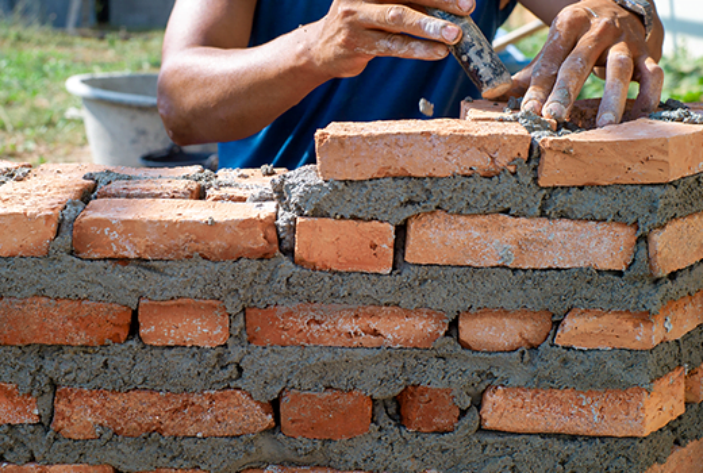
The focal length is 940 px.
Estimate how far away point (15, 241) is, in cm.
79.8
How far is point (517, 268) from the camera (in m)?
0.801
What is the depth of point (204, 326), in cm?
81.9
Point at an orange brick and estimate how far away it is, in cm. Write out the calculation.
Pixel: (517, 241)
Edge pixels: (408, 238), (633, 246)
Size in the image = √((633 − 408)² + (246 − 238)²) = 225 px
True size ≈ 19.0 cm
Depth = focal length × true size ÷ size in the image = 940 × 19.0 ÷ 225 = 79.4 cm
